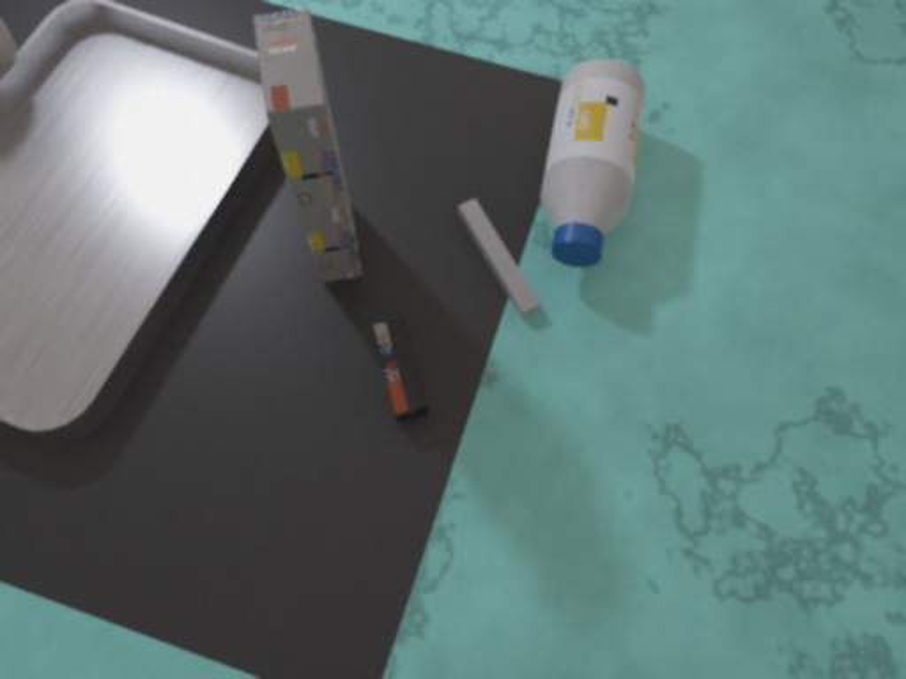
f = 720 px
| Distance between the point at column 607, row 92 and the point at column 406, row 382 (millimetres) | 216 |
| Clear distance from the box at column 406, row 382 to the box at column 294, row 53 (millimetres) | 42 |
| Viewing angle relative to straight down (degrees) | 22 |
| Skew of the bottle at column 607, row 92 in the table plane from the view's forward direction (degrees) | 9 |
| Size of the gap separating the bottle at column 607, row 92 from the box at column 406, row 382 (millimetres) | 96 |
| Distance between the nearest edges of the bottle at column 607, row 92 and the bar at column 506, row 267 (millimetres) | 21 |
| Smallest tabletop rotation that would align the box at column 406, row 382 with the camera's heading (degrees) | 17 |
